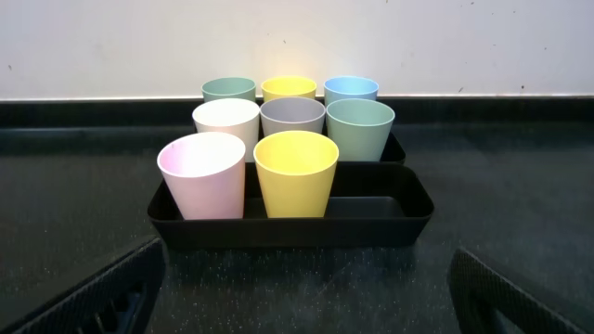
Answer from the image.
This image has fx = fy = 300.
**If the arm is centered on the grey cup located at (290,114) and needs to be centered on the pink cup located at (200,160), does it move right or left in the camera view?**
Left

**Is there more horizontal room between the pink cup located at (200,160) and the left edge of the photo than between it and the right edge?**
No

